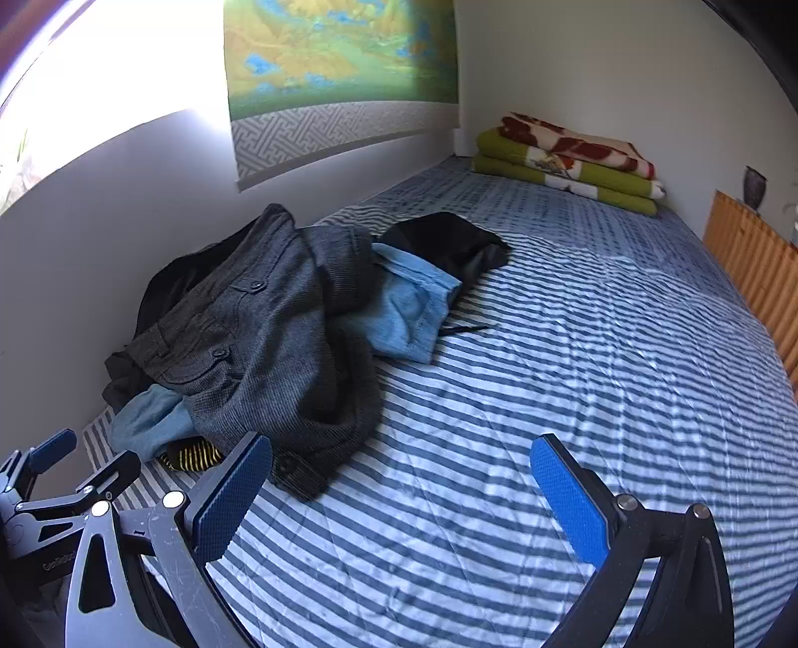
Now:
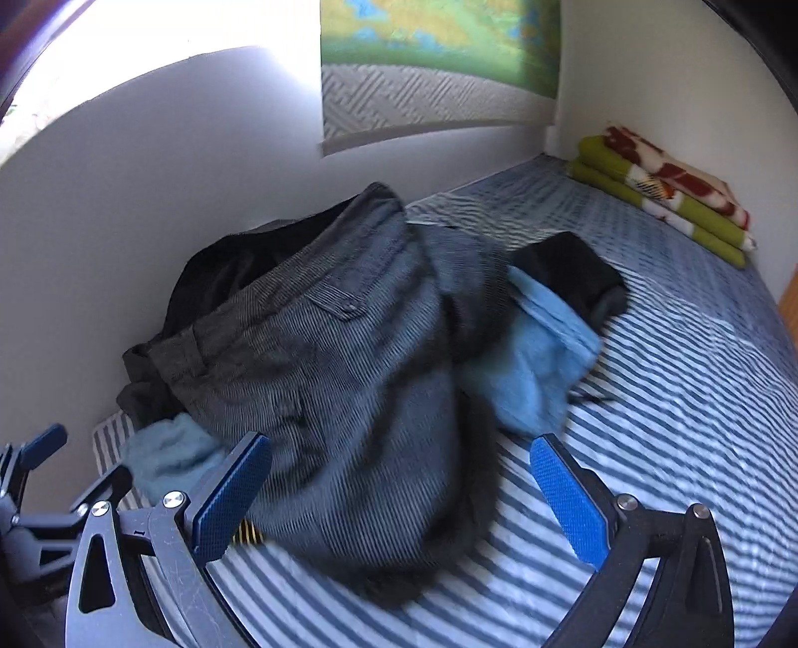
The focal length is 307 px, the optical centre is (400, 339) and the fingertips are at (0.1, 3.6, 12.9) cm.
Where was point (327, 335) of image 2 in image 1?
[243, 303]
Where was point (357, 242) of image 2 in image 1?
[262, 246]
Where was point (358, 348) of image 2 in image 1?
[261, 306]
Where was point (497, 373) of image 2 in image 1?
[370, 317]
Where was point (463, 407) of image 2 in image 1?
[340, 340]
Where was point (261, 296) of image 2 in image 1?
[202, 293]
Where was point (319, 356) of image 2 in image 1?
[241, 320]
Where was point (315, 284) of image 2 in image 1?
[236, 278]
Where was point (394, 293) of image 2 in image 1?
[284, 271]
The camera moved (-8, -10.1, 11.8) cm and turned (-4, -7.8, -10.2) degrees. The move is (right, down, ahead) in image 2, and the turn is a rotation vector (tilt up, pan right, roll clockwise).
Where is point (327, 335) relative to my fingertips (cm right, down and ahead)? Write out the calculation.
In image 1: (243, 303)
Lens distortion: too large to triangulate
Depth by eye: about 28.2 cm
Right of the camera = (x - centre x) * depth / focal length = (327 - 400) * 28.2 / 307 = -6.7 cm
Down from the camera = (y - centre y) * depth / focal length = (335 - 339) * 28.2 / 307 = -0.4 cm
From the fingertips = (right, down, depth) - fingertips = (-6.7, -0.4, 28.2) - (0.1, 3.6, 12.9) = (-6.8, -4.0, 15.3) cm
Between the fingers? no
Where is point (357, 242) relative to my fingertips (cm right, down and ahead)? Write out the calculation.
In image 1: (262, 246)
Lens distortion: too large to triangulate
Depth by eye: about 33.8 cm
Right of the camera: about -4.9 cm
Down from the camera: about -11.1 cm
From the fingertips = (right, down, depth) - fingertips = (-4.9, -11.1, 33.8) - (0.1, 3.6, 12.9) = (-5.0, -14.7, 20.9) cm
Between the fingers? no
